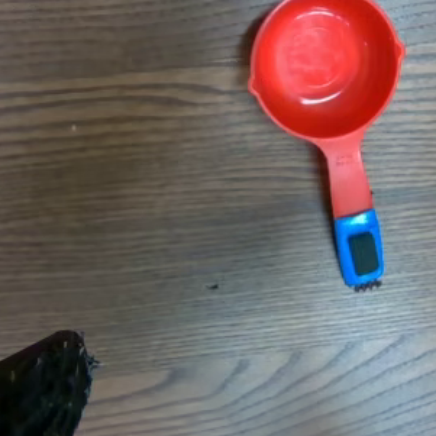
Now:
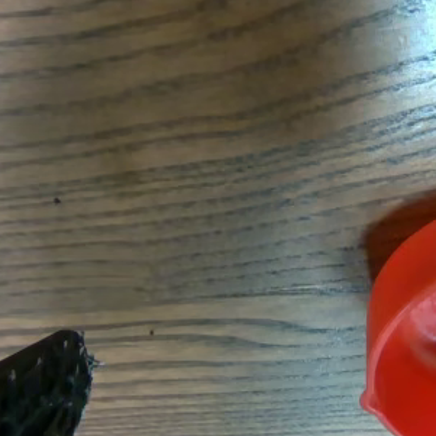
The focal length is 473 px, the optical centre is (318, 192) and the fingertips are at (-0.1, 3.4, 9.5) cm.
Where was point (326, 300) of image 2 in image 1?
[229, 70]
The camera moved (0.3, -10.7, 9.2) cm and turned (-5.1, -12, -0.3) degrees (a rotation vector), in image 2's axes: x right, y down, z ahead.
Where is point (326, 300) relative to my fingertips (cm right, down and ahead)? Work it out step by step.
In image 1: (229, 70)
Lens distortion: small
With the camera's turn undone = (229, 70) rotated by (5.1, 12, 0.3) degrees = (329, 26)
Shift in y = 26 - 300 = -274 px
Pixels from centre = 26 - 192 = -166 px
Depth = (focal length * move down - pixels from centre * move ahead) / shift = (473 * (-10.7) - (-166) * 9.2) / (-274) = (-5061.1 - (-1527.2)) / (-274) = -3533.9 / (-274) = 12.9 cm
Right of the camera = (x - centre x) * depth / focal length = (326 - 318) * 12.9 / 473 = 0.2 cm
Down from the camera = (y - centre y) * depth / focal length = (300 - 192) * 12.9 / 473 = 2.9 cm
From the fingertips = (right, down, depth) - fingertips = (0.2, 2.9, 12.9) - (-0.1, 3.4, 9.5) = (0.3, -0.5, 3.4) cm
Between the fingers? no
